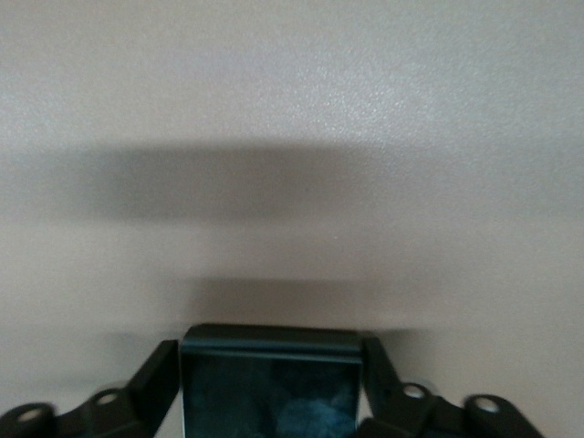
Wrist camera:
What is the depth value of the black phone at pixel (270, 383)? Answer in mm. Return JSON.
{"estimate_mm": 132}
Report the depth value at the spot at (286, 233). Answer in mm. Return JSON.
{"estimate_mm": 134}
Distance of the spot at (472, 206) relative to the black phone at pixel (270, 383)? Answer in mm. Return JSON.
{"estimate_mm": 100}
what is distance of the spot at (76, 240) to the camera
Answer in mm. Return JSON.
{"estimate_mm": 138}
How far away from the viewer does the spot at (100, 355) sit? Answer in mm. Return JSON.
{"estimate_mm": 149}
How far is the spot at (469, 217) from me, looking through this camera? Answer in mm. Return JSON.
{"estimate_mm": 131}
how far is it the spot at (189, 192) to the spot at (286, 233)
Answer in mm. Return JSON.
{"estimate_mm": 40}
